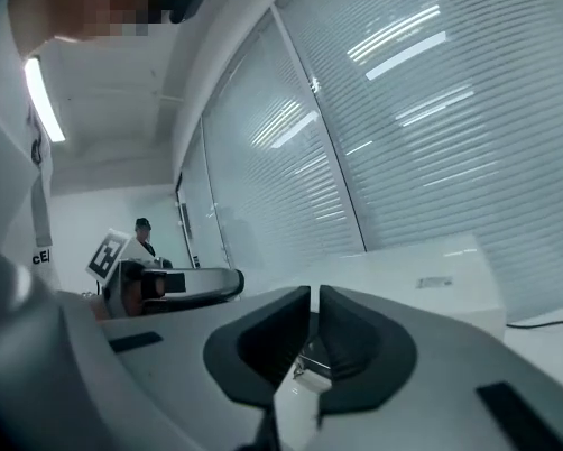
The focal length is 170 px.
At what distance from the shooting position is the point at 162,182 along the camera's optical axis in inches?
107.84

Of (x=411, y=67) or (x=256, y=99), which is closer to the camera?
(x=411, y=67)

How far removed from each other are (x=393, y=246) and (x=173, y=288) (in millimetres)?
474

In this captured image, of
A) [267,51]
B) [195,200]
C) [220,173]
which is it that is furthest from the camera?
[195,200]

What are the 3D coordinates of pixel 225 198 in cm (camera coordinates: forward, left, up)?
(112.4, 37.4, 17.7)

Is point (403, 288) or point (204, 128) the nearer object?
point (403, 288)

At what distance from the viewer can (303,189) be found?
1.954ft

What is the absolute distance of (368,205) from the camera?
43.1 cm

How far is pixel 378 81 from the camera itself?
1.009 feet

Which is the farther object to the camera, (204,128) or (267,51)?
(204,128)

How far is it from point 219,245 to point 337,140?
47.83 inches

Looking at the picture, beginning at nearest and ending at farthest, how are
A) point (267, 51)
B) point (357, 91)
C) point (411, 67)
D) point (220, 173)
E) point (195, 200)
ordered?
1. point (411, 67)
2. point (357, 91)
3. point (267, 51)
4. point (220, 173)
5. point (195, 200)

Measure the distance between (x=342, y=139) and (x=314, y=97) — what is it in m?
0.195

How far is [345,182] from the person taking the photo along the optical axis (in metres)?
0.462

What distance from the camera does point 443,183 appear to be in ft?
0.888

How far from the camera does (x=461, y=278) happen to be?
0.135 metres

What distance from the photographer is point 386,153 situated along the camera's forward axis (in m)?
0.356

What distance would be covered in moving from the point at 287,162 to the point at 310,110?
0.211 metres

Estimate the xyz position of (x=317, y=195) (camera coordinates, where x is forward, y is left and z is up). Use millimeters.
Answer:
(552, -121, 99)

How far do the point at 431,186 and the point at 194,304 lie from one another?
0.483 m

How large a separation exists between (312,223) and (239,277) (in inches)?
17.78

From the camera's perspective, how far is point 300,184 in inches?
23.78

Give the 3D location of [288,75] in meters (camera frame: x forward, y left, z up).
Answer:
(0.531, -0.005, 0.598)
